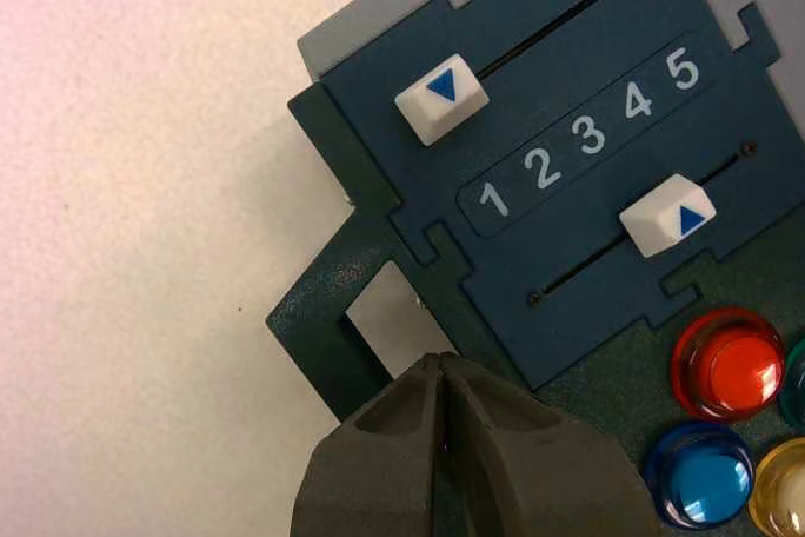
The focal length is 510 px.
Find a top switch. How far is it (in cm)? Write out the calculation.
Pixel: (440, 100)
Endpoints: (409, 123), (474, 76)
Apparent span = √((474 − 409)² + (123 − 76)²) = 80 px
Real span ≈ 1.7 cm
Depth = focal length × real span / apparent span = 510 × 1.7 / 80 = 10.8 cm
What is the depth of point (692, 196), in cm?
11.6
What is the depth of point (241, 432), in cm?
21.4
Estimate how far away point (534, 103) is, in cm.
12.1
